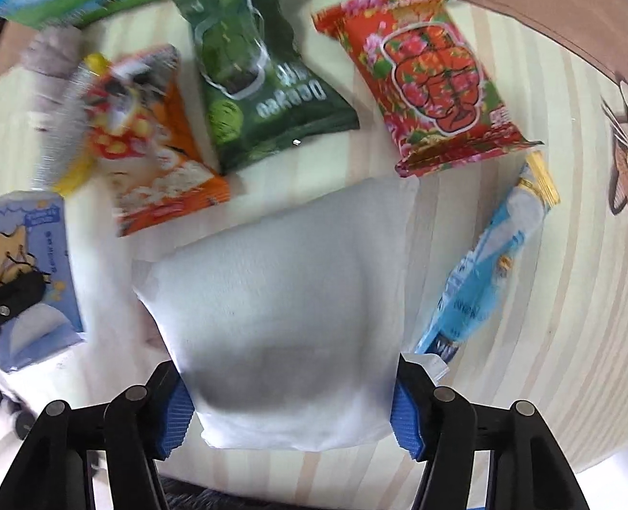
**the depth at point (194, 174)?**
Approximately 153 mm.

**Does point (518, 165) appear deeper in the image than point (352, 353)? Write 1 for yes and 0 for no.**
1

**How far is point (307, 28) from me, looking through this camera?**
Approximately 145 mm.

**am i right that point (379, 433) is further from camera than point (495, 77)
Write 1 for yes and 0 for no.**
0

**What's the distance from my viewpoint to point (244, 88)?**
Approximately 140 mm.

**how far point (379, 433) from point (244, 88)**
Approximately 173 mm.

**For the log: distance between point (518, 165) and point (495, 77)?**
Approximately 60 mm.

